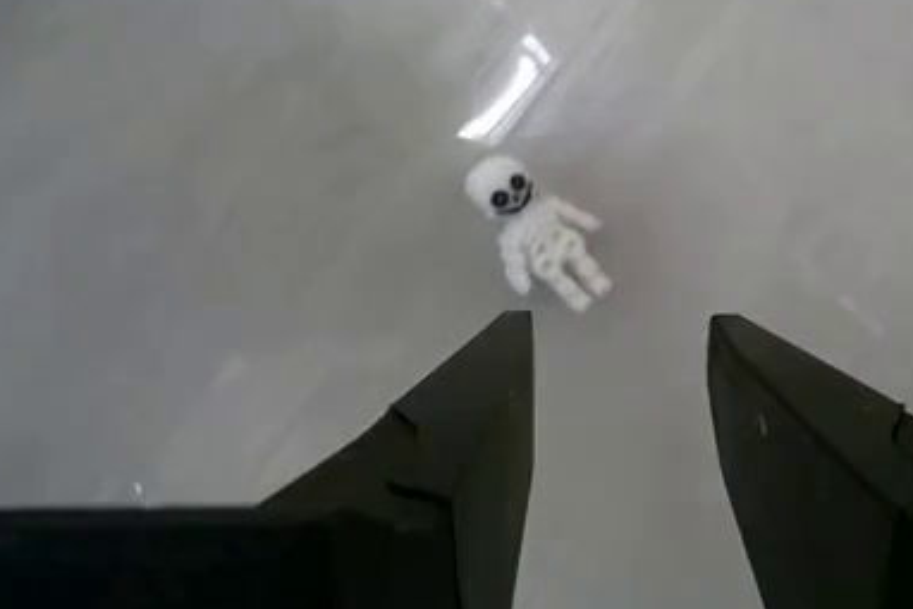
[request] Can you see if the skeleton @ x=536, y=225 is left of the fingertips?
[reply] yes
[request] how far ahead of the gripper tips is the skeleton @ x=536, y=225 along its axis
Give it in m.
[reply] About 0.045 meters.
